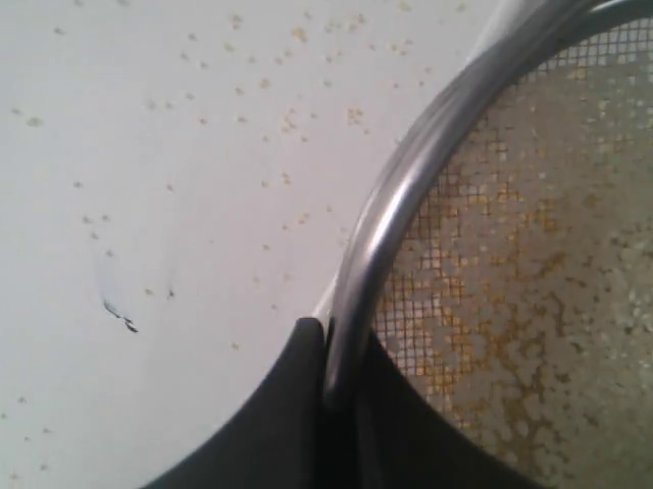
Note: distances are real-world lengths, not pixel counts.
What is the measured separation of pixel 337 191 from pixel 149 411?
93mm

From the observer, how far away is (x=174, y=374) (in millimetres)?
161

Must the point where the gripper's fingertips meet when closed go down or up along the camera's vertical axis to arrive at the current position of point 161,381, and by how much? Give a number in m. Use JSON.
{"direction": "down", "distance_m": 0.019}

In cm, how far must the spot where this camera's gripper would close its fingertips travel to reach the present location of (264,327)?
5.0

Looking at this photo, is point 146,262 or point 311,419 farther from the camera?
point 146,262

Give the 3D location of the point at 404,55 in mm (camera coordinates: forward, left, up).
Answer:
(166, -26, 55)

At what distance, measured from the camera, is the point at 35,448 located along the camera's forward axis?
0.156 m

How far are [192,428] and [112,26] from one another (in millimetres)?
127

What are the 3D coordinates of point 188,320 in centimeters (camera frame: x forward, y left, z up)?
(16.1, 4.4, -3.1)

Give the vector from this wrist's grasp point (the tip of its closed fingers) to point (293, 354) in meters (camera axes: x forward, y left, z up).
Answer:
(-0.022, 0.008, 0.006)

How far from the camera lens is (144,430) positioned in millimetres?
162

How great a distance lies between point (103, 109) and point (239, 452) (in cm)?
11.9

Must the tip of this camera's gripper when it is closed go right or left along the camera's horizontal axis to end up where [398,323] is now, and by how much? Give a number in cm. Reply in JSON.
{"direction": "right", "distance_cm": 2.2}

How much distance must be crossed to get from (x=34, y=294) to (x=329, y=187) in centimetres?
9.5

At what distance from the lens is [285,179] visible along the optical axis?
162 mm

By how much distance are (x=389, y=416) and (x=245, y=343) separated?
9.5 centimetres

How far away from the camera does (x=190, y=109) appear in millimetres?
155

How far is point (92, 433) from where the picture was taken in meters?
0.159

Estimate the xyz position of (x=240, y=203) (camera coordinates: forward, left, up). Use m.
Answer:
(0.160, 0.027, 0.006)

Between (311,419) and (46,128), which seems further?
(46,128)

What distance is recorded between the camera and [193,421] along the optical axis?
6.45 inches

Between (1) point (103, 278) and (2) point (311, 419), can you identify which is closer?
(2) point (311, 419)

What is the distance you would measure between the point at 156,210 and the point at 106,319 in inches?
1.46

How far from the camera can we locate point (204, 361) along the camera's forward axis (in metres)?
0.163

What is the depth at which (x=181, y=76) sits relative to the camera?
154 mm
